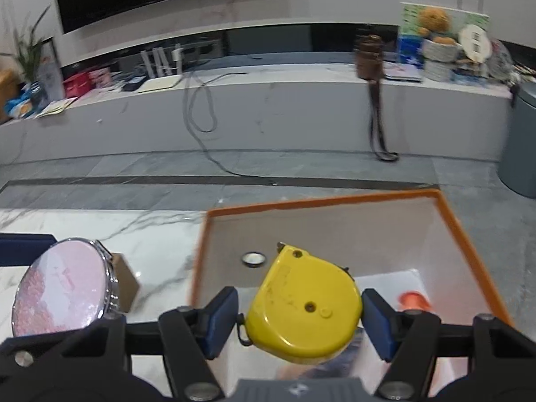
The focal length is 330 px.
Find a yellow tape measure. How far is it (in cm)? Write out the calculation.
Pixel: (305, 313)
Edges: (258, 288), (354, 333)
Apparent span = √((354 − 258)² + (333 − 288)²) = 106 px
Physical span ≈ 4.3 cm
Distance from the camera = focal length × physical span / apparent span = 330 × 4.3 / 106 = 13.4 cm
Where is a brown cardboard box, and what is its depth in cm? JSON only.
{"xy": [126, 285], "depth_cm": 33.8}
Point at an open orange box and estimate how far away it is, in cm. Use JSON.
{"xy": [323, 202], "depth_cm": 29.1}
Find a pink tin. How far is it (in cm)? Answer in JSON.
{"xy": [64, 287], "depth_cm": 12.7}
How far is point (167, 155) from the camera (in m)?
1.440
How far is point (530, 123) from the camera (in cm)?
93.2
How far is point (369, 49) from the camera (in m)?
1.094
